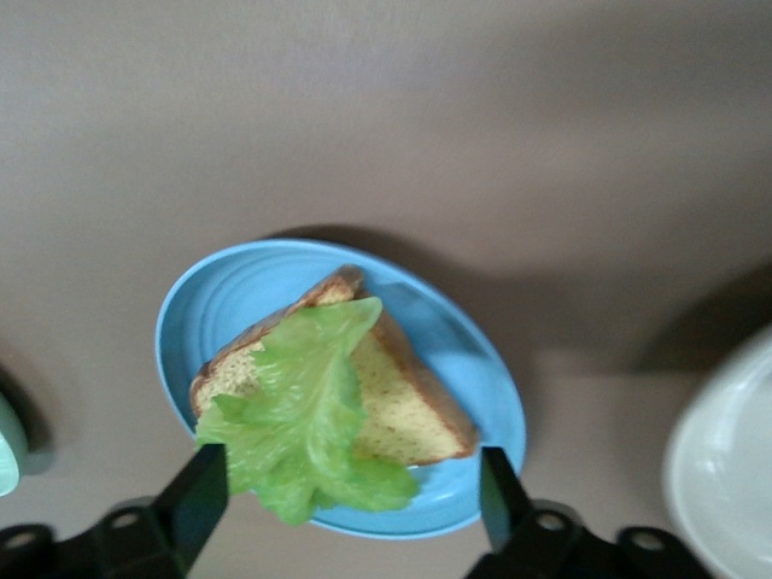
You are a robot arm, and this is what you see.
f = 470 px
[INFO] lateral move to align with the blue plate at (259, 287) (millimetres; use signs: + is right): -50
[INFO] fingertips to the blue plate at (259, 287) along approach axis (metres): 0.066
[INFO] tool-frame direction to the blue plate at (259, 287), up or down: up
